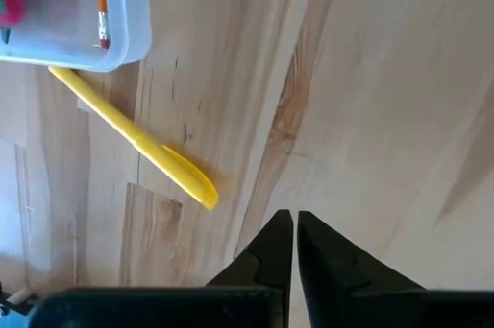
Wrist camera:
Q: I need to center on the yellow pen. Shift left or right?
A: left
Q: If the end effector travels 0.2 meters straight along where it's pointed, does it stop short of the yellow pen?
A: no
